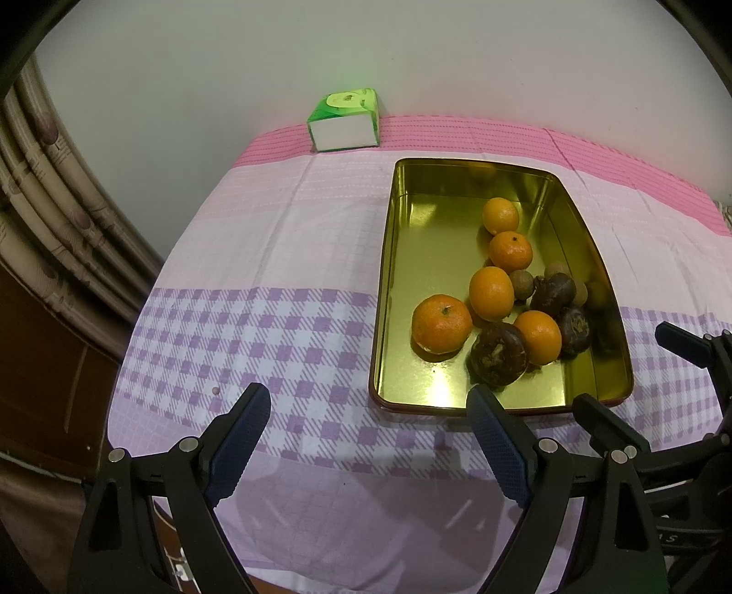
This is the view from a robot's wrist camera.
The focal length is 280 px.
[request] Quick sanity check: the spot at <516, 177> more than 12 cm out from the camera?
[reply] Yes
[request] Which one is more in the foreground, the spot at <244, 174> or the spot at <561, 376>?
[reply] spot at <561, 376>
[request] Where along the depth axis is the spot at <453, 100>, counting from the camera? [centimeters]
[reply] 37.5
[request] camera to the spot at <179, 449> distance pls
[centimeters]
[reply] 6.3
